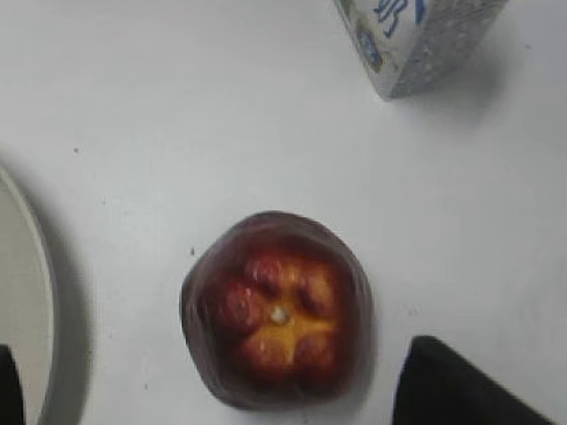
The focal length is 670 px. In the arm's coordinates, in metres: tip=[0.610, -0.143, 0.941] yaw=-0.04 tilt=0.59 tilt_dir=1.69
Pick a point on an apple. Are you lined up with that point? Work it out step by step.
Apple: pixel (280, 310)
Going straight down, the gripper lands at: (235, 384)
Gap right in the picture ≈ 0.013 m
Gap up in the picture ≈ 0.021 m
Picture right, in the arm's axes = (cos(yaw), sin(yaw)) = (cos(-0.04), sin(-0.04)) = (0.999, -0.040)
Picture up, in the arm's axes = (-sin(yaw), cos(yaw)) = (0.040, 0.999)
Move = gap right × picture right + gap up × picture up = 0.013 × (0.999, -0.040) + 0.021 × (0.040, 0.999) = (0.014, 0.020) m
Goal = tip + move = (0.610, -0.143) + (0.014, 0.020) = (0.624, -0.123) m
Length of the move = √(0.014² + 0.020²) = 0.024 m
Lined up (within 0.02 m)? 0.024 ≥ 0.02, so no
